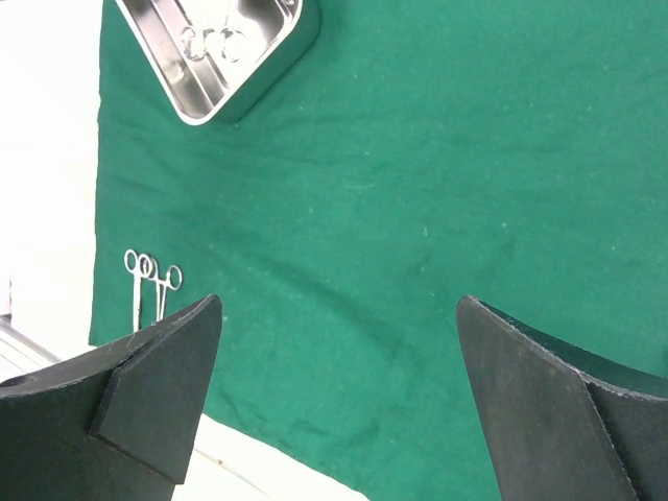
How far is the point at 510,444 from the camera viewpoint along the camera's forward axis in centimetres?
10.3

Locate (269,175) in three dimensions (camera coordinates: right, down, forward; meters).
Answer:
(-0.070, -0.078, 0.395)

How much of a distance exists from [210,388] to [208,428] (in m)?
0.059

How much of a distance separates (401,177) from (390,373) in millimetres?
169

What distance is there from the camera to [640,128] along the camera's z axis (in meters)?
0.261

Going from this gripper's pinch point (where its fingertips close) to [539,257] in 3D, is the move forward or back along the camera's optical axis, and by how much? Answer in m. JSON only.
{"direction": "forward", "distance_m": 0.149}

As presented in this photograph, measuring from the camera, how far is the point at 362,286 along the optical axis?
36.5 centimetres

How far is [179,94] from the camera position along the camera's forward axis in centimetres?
39.1

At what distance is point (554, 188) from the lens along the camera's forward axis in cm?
28.8

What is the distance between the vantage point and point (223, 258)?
43.3cm

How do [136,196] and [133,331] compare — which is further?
[133,331]

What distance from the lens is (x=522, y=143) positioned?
293 millimetres

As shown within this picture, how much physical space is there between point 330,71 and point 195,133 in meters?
0.165

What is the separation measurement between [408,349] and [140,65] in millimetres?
418

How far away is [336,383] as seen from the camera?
1.276 feet

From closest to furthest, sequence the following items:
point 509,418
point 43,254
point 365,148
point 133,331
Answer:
point 509,418 → point 365,148 → point 133,331 → point 43,254

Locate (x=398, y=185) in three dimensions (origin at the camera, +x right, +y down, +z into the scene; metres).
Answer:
(0.046, -0.059, 0.339)

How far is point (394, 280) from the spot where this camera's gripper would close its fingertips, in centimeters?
20.7

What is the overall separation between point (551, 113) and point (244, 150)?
10.67 inches

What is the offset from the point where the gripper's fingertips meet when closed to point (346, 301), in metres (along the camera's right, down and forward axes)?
(0.005, 0.022, 0.224)

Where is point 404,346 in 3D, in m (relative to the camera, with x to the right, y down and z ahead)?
(0.053, 0.076, 0.353)

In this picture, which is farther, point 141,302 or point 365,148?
point 141,302

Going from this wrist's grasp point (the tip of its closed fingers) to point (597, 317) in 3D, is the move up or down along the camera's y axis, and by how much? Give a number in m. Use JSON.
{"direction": "down", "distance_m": 0.025}

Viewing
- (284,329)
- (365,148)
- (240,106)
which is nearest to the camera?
(365,148)

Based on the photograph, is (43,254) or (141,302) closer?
(141,302)

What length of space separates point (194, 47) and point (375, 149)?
0.229m

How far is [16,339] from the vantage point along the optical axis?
2.183 feet
